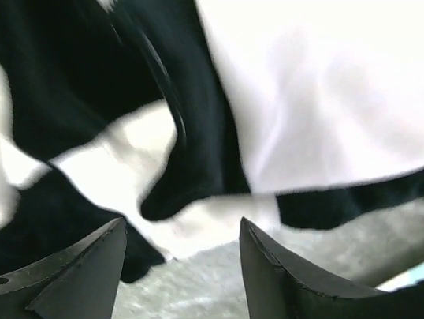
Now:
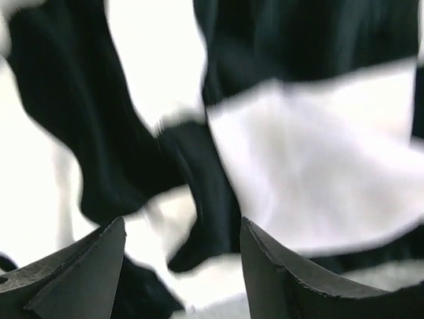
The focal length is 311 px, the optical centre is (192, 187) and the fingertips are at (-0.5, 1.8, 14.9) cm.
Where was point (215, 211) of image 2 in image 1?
[203, 133]
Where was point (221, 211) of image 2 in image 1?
[212, 134]
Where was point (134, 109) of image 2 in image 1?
out of view
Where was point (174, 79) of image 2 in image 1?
out of view
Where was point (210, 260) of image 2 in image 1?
[195, 203]
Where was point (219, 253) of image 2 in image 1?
[208, 194]
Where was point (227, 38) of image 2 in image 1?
out of view
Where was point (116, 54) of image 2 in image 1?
out of view
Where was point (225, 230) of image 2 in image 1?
[216, 161]
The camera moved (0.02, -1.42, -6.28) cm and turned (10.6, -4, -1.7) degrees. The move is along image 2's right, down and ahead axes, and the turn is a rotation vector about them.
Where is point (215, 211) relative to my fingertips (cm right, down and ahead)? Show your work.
In image 1: (203, 133)
Lens distortion: small
Corrected for the turn = (203, 133) rotated by (-10.6, 4, 1.7) degrees = (225, 192)
Shift in y = 192 − 211 = -19 px
Pixels from centre = 192 − 187 = 5 px
Depth = (focal length × move down − pixels from centre × move ahead) / shift = (311 × (-1.42) − 5 × (-6.28)) / (-19) = (-441.62 − (-31.4)) / (-19) = -410.22 / (-19) = 21.6 cm
Right of the camera = (x − centre x) × depth / focal length = (215 − 192) × 21.6 / 311 = 1.6 cm
Down from the camera = (y − centre y) × depth / focal length = (211 − 187) × 21.6 / 311 = 1.7 cm
From the fingertips = (right, down, depth) − fingertips = (1.6, 1.7, 21.6) − (-0.5, 1.8, 14.9) = (2.1, -0.1, 6.7) cm
Would the fingertips close on that exact spot? no
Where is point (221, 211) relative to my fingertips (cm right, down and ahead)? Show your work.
In image 1: (212, 134)
Lens distortion: small
Corrected for the turn = (212, 134) rotated by (-10.6, 4, 1.7) degrees = (234, 193)
Shift in y = 193 − 211 = -18 px
Pixels from centre = 193 − 187 = 6 px
Depth = (focal length × move down − pixels from centre × move ahead) / shift = (311 × (-1.42) − 6 × (-6.28)) / (-18) = (-441.62 − (-37.68)) / (-18) = -403.94 / (-18) = 22.4 cm
Right of the camera = (x − centre x) × depth / focal length = (221 − 192) × 22.4 / 311 = 2.1 cm
Down from the camera = (y − centre y) × depth / focal length = (211 − 187) × 22.4 / 311 = 1.7 cm
From the fingertips = (right, down, depth) − fingertips = (2.1, 1.7, 22.4) − (-0.5, 1.8, 14.9) = (2.6, -0.1, 7.5) cm
Would the fingertips close on that exact spot? no
